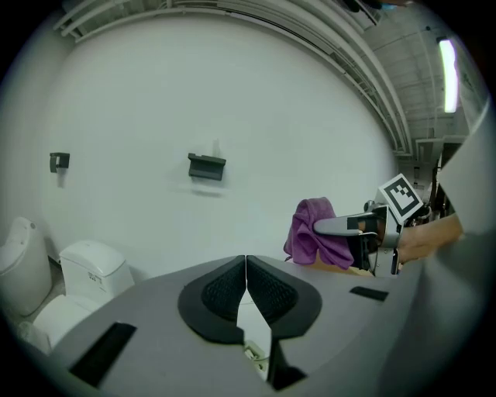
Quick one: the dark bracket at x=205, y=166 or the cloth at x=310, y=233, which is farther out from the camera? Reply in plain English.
The dark bracket sits farther back.
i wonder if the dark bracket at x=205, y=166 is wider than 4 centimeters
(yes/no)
Yes
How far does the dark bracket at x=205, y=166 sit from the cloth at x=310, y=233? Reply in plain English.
Best guess: 47.2 centimeters.
